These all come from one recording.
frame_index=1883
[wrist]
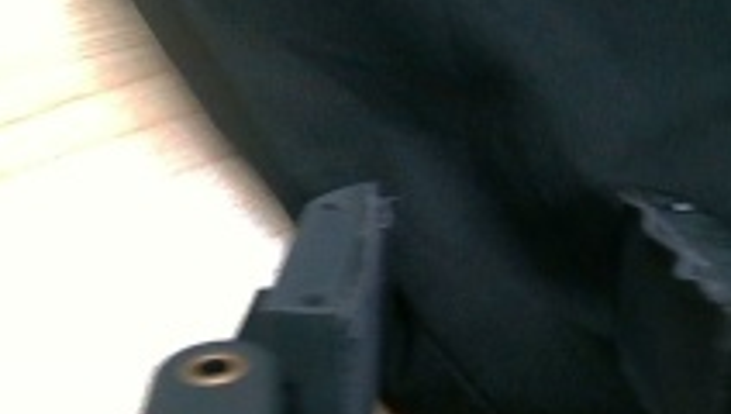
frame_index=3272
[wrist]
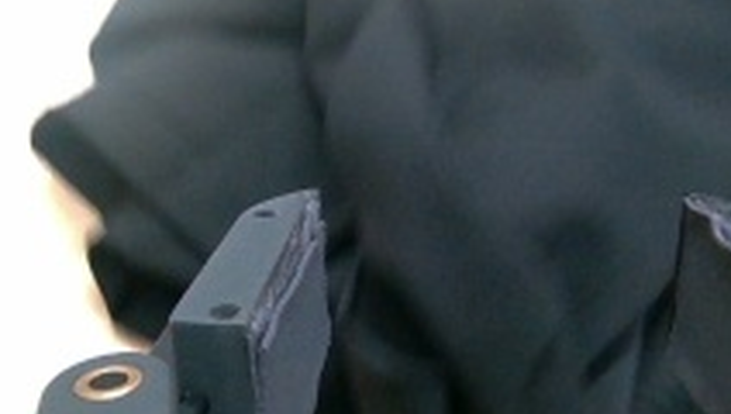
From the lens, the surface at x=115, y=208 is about 0.214 m away.
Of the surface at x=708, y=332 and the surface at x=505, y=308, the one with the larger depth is the surface at x=505, y=308.
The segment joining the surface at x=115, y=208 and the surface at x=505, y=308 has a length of 0.111 m.
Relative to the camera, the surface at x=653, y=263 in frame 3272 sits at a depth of 0.217 m.
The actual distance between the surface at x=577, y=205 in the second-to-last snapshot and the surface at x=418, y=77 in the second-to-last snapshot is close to 0.033 m.
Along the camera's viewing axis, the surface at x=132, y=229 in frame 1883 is 0.121 m out.
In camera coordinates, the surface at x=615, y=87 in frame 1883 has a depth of 0.132 m.
